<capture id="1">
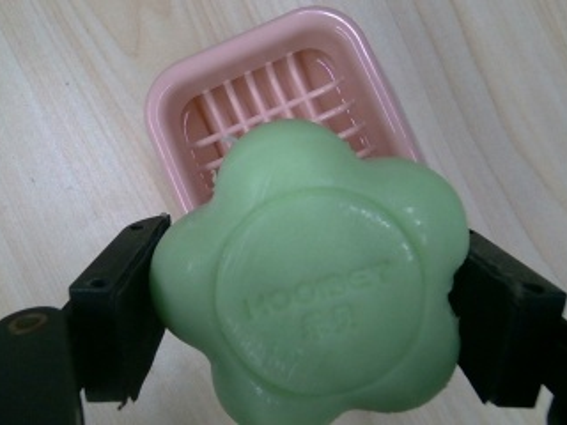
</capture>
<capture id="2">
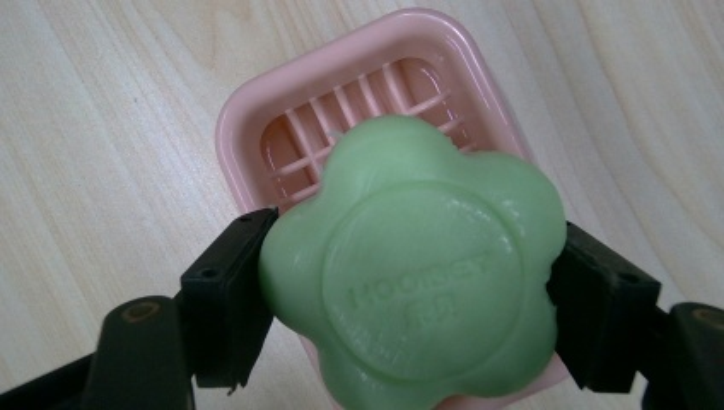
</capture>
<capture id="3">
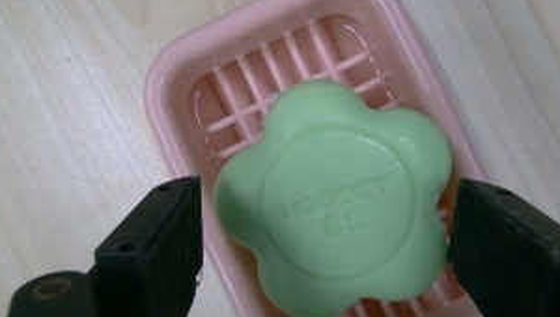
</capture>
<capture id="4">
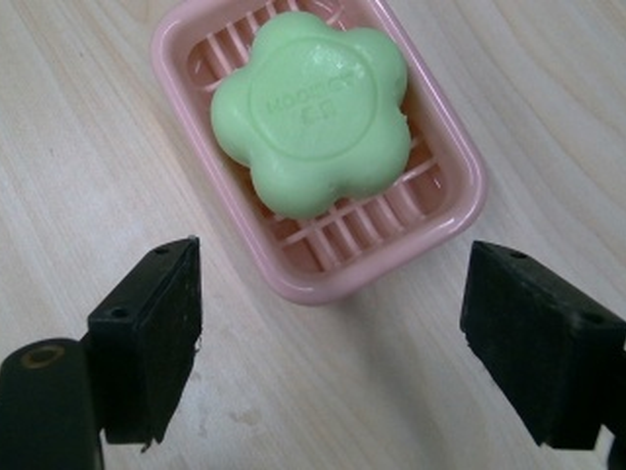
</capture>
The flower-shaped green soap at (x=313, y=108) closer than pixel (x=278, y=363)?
Yes.
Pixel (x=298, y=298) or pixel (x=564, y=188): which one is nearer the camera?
pixel (x=298, y=298)
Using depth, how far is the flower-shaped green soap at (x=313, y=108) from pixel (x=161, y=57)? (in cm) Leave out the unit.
6.5
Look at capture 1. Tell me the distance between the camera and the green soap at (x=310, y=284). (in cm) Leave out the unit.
6.9
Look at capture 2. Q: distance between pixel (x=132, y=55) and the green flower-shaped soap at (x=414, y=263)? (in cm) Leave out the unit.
14.0
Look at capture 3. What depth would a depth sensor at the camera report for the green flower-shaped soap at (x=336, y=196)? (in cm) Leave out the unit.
10.0
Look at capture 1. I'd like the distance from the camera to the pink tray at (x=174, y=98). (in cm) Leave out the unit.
13.5
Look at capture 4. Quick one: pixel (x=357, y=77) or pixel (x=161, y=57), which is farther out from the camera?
pixel (x=161, y=57)
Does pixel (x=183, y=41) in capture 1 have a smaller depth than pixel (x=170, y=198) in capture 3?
No.
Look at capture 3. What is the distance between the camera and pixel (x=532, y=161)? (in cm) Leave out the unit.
14.5
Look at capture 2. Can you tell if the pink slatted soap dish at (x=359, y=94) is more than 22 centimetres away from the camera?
No.
